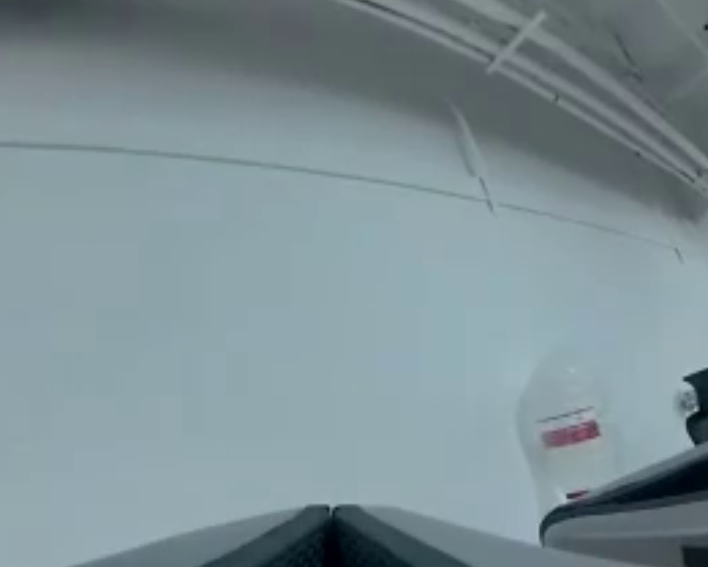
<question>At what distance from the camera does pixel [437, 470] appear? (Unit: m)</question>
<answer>1.095 m</answer>
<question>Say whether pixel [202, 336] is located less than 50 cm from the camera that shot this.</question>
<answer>no</answer>
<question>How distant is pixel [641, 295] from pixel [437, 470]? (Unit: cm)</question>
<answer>197.7 cm</answer>
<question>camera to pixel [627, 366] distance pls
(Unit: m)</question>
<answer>1.842 m</answer>
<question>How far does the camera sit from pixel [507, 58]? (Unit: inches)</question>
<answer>70.9 in</answer>
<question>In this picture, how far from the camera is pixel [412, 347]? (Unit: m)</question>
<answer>1.252 m</answer>
